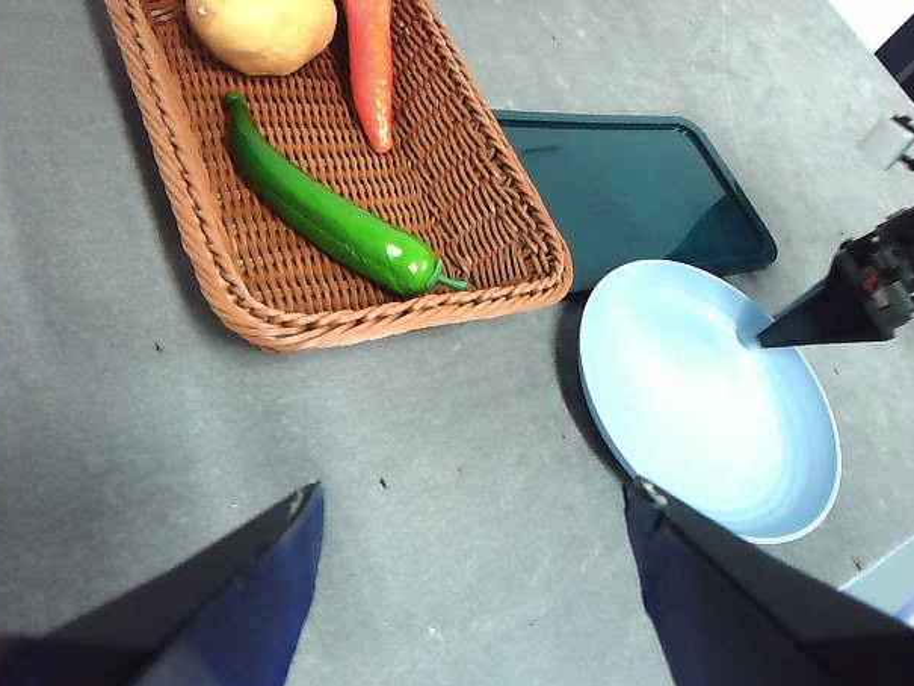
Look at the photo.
I need to center on the glossy dark green pepper at 324,212. Shift left or right?
Left.
Given the gripper's current pointing direction, how far ahead of the fingertips is the glossy dark green pepper at 324,212 in millimeters?
Approximately 240 millimetres.
wrist camera: gripper needs up or down to point at the glossy dark green pepper at 324,212?
Up.
